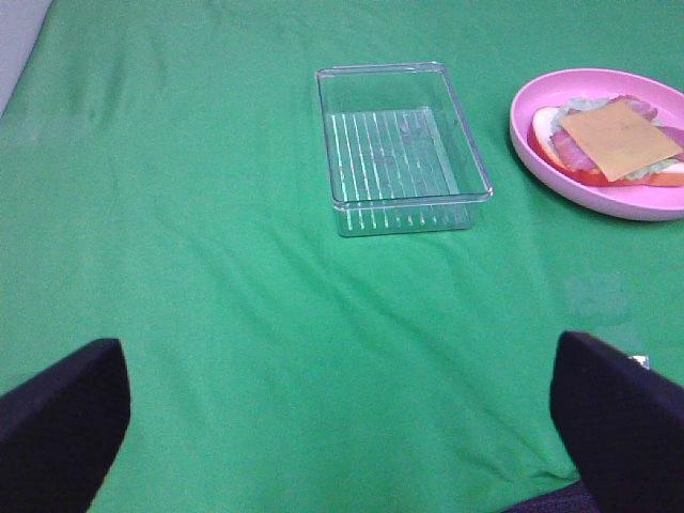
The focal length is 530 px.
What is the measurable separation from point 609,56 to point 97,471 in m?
0.714

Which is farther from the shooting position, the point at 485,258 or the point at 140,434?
the point at 485,258

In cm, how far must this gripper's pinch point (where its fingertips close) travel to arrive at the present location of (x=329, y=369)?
26.9

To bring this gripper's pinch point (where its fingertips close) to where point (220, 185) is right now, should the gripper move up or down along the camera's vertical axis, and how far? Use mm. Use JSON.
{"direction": "up", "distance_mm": 76}

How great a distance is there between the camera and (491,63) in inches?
25.02

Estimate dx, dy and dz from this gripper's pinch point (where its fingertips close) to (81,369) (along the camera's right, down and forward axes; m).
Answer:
(-0.048, -0.006, -0.021)

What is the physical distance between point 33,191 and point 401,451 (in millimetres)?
391

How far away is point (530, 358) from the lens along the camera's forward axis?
0.391 m

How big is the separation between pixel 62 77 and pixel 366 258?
16.22 inches

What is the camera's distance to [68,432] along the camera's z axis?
0.314ft

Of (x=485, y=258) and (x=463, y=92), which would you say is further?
(x=463, y=92)

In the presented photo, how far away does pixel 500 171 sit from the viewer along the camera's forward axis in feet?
1.698

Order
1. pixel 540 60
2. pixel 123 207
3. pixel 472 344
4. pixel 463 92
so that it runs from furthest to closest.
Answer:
pixel 540 60 > pixel 463 92 > pixel 123 207 > pixel 472 344

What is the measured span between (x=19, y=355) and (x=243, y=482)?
0.622ft

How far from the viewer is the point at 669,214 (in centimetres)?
45.3

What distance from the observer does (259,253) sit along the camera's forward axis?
0.446 metres

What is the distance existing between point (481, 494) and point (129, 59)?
57.3 centimetres

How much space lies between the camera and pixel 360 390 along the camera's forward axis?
37.2 centimetres

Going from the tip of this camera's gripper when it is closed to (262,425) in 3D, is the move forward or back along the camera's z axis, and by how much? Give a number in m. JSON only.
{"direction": "forward", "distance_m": 0.234}

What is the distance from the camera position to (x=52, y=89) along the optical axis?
0.581 metres

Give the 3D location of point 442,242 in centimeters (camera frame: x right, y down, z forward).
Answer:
(9.0, 0.8, 45.9)

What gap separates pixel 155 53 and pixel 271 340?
0.411m

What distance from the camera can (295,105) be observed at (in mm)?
577

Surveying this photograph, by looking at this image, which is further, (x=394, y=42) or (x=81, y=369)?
(x=394, y=42)

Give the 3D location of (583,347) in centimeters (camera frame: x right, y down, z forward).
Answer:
(5.0, 2.3, 10.8)

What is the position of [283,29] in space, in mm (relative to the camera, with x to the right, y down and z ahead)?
(-71, -258, 673)

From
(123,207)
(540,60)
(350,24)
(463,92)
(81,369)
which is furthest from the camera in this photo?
(350,24)
